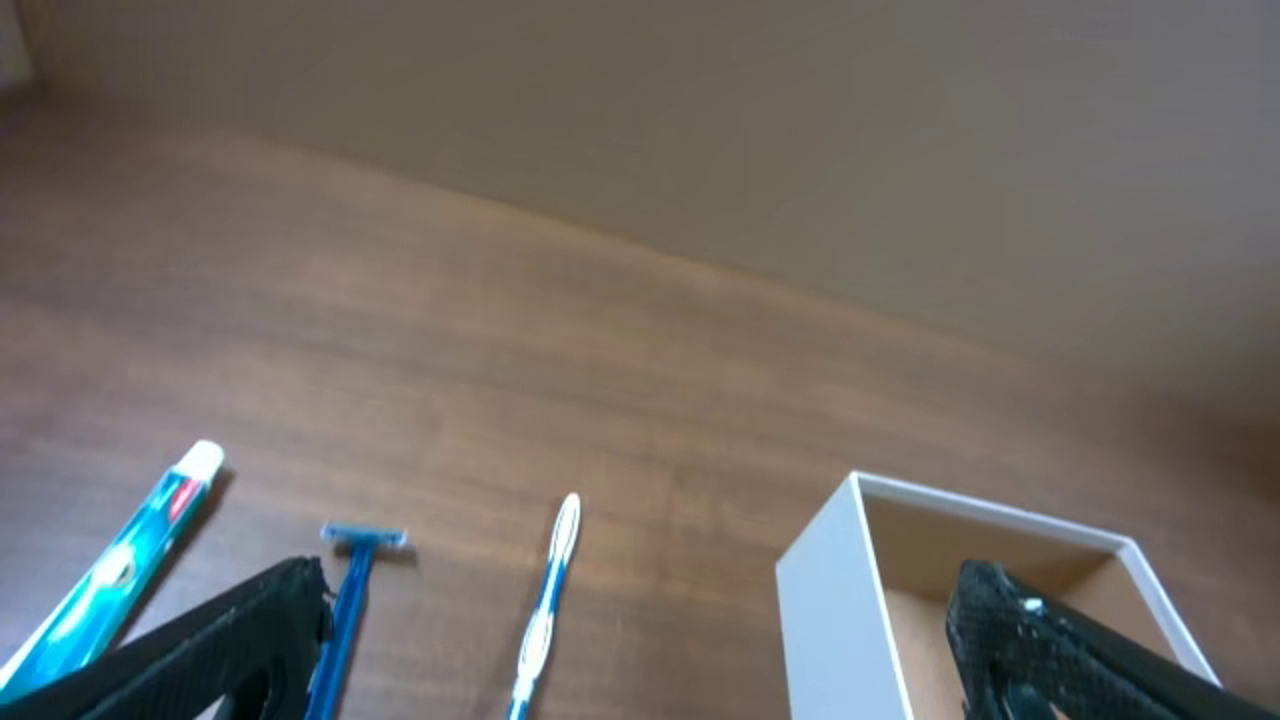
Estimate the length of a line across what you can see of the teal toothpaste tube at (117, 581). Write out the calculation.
True size ≈ 2.4 cm
Edges: (95, 562), (136, 597)
Size in pixels = √((136 − 95)² + (597 − 562)²) = 54 px
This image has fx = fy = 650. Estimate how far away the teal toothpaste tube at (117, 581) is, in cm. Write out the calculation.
Distance = focal length × true size ÷ size in pixels = 650 × 2.4 ÷ 54 = 28.9 cm
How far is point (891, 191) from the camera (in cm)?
59.7
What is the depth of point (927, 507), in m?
0.37
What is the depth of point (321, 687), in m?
0.30
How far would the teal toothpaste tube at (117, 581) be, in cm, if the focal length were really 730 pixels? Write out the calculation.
Distance = focal length × true size ÷ size in pixels = 730 × 2.4 ÷ 54 = 32.4 cm
